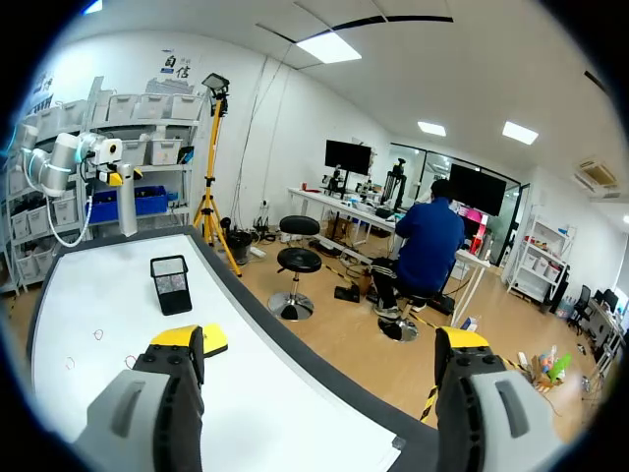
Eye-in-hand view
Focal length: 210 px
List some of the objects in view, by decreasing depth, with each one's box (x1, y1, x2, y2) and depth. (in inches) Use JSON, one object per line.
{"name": "black monitor", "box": [325, 140, 372, 175], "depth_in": 91.9}
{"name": "yellow tripod", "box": [194, 93, 242, 277], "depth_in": 67.7}
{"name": "black office chair", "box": [268, 215, 321, 321], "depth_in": 64.0}
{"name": "black monitor", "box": [449, 164, 506, 216], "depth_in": 58.9}
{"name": "white storage bin", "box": [171, 93, 202, 120], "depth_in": 52.1}
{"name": "white storage bin", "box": [151, 140, 183, 165], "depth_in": 51.9}
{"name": "black mesh pen holder", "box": [150, 255, 192, 316], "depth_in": 14.0}

